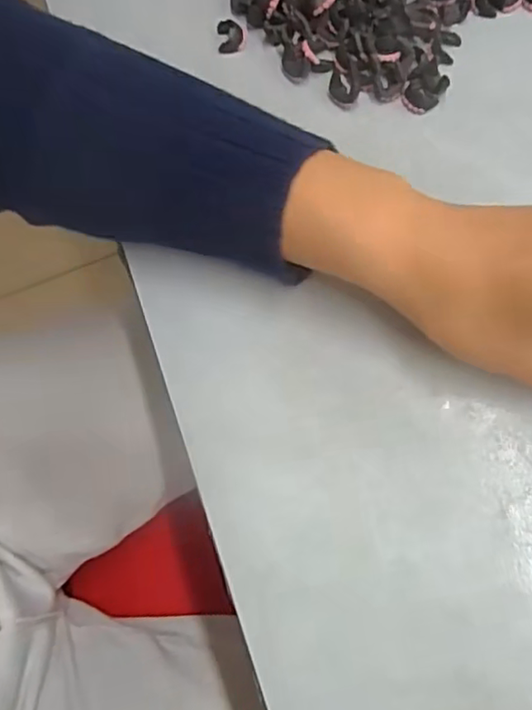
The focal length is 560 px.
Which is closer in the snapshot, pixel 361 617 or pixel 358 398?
pixel 361 617

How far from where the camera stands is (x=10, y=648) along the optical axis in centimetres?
38.6

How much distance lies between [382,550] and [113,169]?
6.72 inches

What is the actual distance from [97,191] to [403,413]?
142 mm

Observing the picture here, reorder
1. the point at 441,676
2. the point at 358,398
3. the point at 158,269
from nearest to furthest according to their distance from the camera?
the point at 441,676 < the point at 358,398 < the point at 158,269

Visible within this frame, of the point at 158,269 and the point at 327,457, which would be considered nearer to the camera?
the point at 327,457

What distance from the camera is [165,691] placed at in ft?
1.337

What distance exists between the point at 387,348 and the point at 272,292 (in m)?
0.055

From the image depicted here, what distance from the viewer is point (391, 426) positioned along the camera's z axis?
21.5 cm

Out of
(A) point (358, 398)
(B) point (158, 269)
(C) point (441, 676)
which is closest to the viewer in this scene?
(C) point (441, 676)

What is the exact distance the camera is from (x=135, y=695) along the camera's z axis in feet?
1.339

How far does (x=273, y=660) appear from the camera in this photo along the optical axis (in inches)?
7.83

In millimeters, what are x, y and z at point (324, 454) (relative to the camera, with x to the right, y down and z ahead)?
(26, 40, 218)

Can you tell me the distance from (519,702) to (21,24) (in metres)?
0.304

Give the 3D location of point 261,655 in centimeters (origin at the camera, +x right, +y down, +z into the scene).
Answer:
(0.2, 10.7, 20.1)

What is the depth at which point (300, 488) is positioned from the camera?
0.707ft

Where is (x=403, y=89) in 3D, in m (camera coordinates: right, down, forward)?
(0.068, -0.123, 0.261)

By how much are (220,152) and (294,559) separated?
14.8 centimetres

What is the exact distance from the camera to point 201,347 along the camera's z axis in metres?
0.242

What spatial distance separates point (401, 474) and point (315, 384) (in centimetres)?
5.0

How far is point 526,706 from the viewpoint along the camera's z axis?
0.173 metres

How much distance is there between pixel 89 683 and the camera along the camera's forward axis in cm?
41.5

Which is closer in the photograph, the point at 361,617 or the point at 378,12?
the point at 361,617
